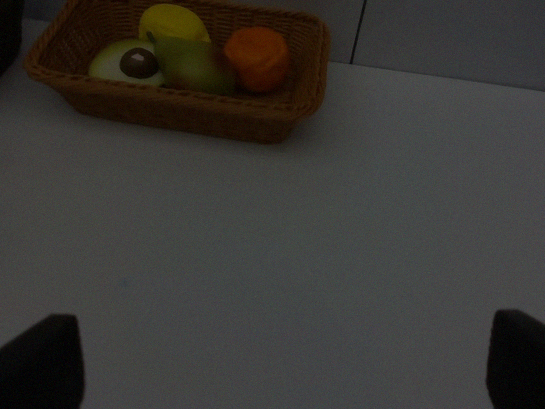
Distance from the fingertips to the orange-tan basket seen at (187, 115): 42 cm.
